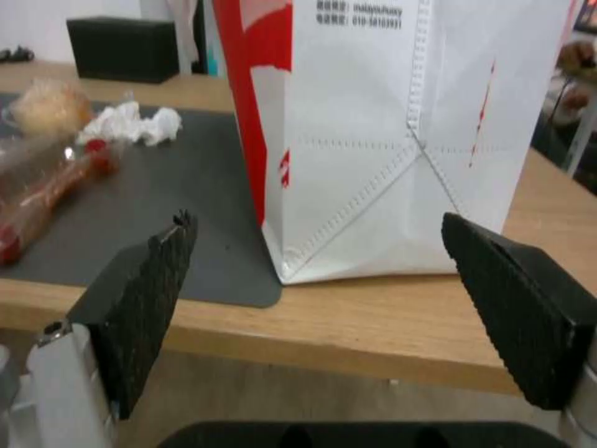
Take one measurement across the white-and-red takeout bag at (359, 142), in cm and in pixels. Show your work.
True size ≈ 24.0 cm
Endpoints: (241, 142), (530, 142)
Size in pixels = 530 − 241 = 289 px
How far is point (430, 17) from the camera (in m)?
0.203
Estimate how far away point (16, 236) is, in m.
0.267
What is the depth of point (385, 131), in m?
0.223
